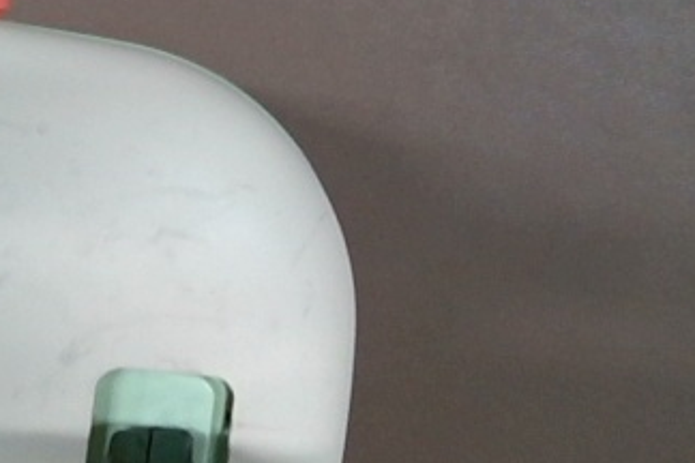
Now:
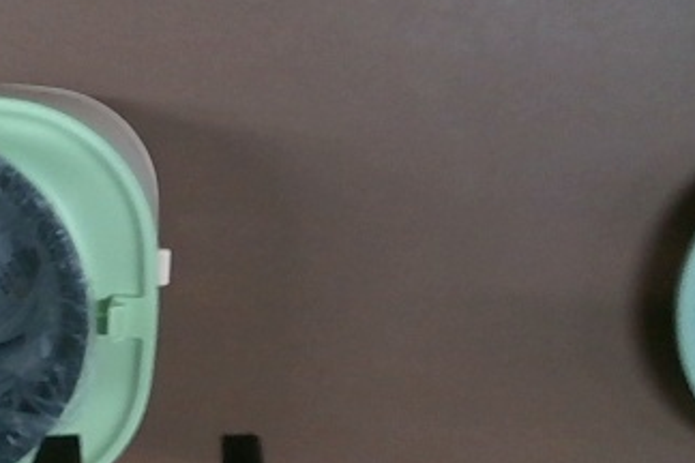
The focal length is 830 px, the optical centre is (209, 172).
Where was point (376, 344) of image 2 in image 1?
[546, 443]
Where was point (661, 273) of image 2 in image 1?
out of view
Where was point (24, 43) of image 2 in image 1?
out of view
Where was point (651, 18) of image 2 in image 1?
out of view
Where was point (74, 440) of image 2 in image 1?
on the gripper
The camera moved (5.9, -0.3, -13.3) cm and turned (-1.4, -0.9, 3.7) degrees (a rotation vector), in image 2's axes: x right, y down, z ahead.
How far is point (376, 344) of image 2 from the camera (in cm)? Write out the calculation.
In image 1: (546, 443)
Lens distortion: small
With the camera's turn undone = (546, 443) rotated by (1.4, 0.9, -3.7) degrees = (575, 400)
Shift in x = 575 - 376 = 199 px
Pixels from centre = 575 - 209 = 366 px
Depth = (focal length * move right - pixels from centre * move ahead) / shift = (830 * 5.9 - 366 * (-13.3)) / 199 = (4897 - (-4867.8)) / 199 = 9764.8 / 199 = 49.1 cm
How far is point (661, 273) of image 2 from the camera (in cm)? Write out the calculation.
In image 1: out of view, so can't triangulate
Depth ~ 48.2 cm
